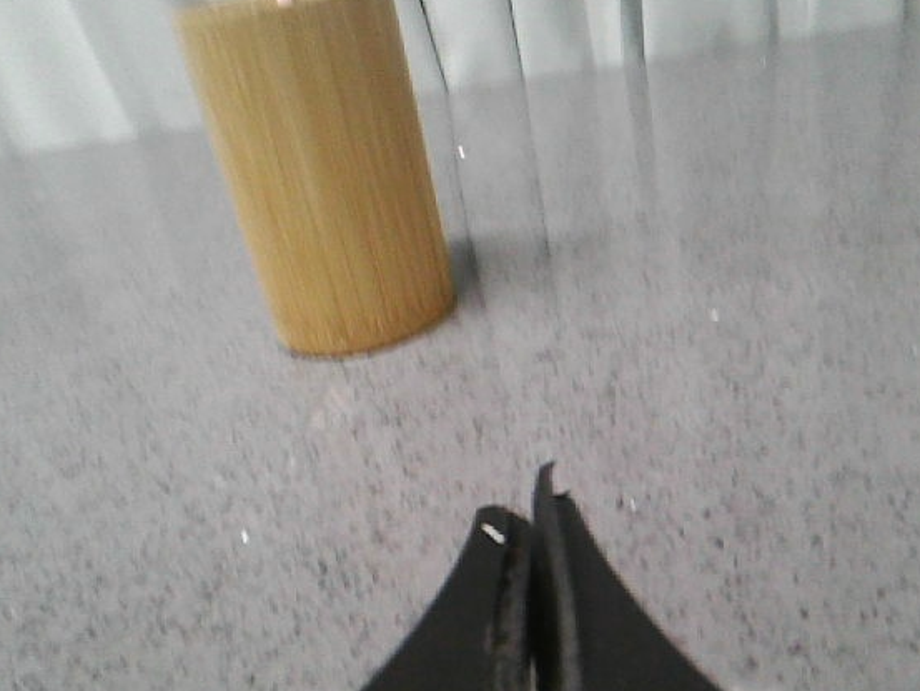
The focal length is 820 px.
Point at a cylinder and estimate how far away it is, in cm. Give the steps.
Location: (323, 164)
Endpoints: (284, 6), (359, 351)
Size in pixels = √((359 − 284)² + (351 − 6)²) = 353 px
Physical size ≈ 12.9 cm
Depth = focal length × physical size ÷ size in pixels = 820 × 12.9 ÷ 353 = 30.0 cm
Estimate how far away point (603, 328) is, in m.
0.321
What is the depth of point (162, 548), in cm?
24.7
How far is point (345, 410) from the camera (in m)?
0.299
